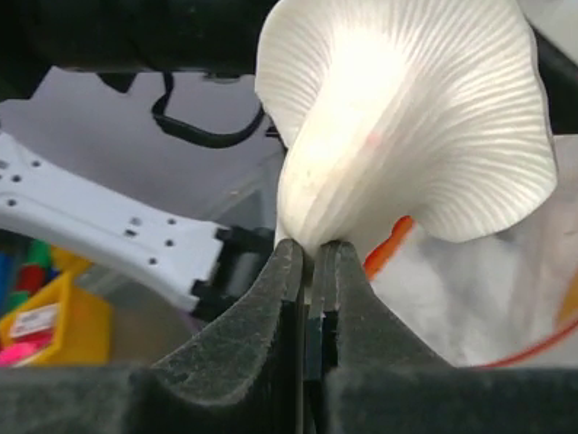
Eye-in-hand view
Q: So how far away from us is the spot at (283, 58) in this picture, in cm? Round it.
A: 15cm
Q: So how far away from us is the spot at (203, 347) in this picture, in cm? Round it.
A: 9cm
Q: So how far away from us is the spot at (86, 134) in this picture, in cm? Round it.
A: 76cm
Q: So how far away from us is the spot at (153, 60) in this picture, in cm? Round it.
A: 23cm
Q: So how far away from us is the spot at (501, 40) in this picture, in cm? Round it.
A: 13cm
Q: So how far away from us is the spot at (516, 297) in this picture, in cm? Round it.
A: 48cm
